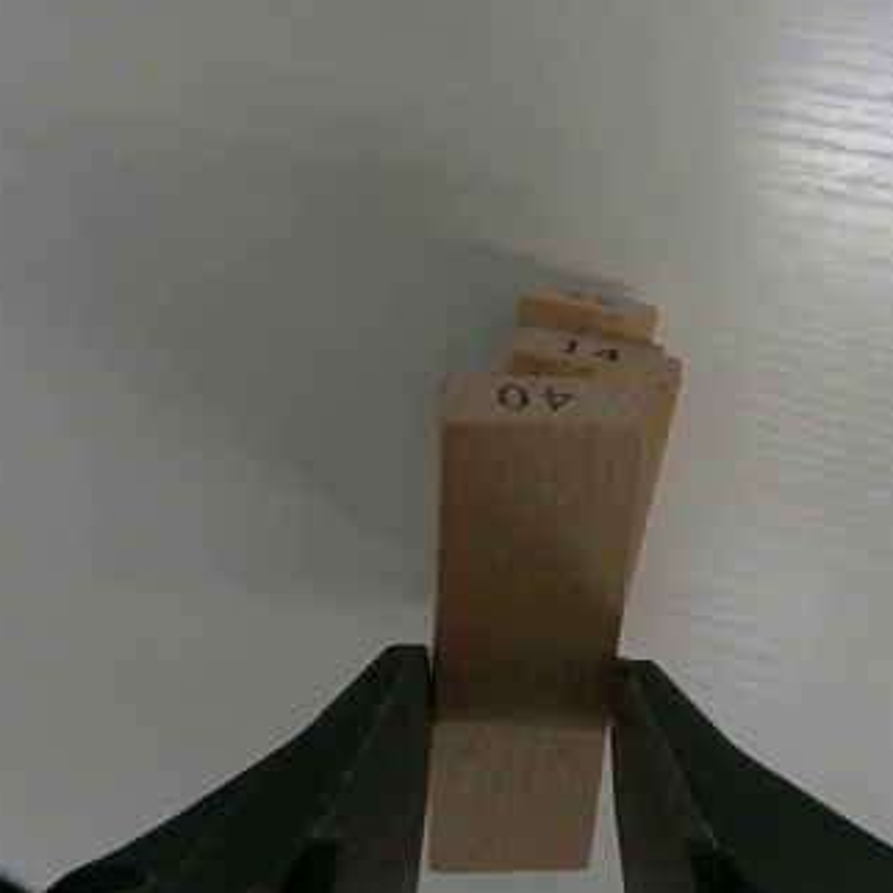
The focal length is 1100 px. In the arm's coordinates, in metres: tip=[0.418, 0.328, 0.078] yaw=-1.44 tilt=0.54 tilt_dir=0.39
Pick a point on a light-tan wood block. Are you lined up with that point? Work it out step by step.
Light-tan wood block: pixel (572, 309)
Going straight down, the gripper lands at: (512, 676)
Offset right in the image: about 0.001 m
Offset up in the image: about 0.041 m
Image right, in the arm's axes = (cos(yaw), sin(yaw)) = (cos(-1.44), sin(-1.44)) = (0.130, -0.991)
Image up, in the arm's axes = (-sin(yaw), cos(yaw)) = (0.991, 0.130)
Move = offset right * image right + offset up * image up = 0.001 * (0.130, -0.991) + 0.041 * (0.991, 0.130) = (0.041, 0.004) m
New position = tip + move = (0.418, 0.328) + (0.041, 0.004) = (0.459, 0.332) m
Length of the move = sqrt(0.041^2 + 0.004^2) = 0.041 m
Lined up (within 0.02 m)? 0.041 >= 0.02, so no
